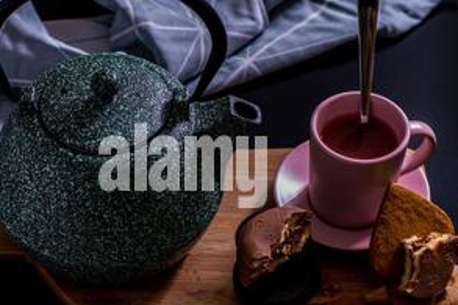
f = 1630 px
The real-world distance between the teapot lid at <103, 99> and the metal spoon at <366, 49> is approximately 174 millimetres.
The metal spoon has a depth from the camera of 1039 millimetres.
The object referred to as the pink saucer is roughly 109 millimetres long.
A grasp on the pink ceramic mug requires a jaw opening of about 65 millimetres.
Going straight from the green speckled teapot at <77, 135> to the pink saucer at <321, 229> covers 208 millimetres.
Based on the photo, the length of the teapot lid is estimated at 92 millimetres.
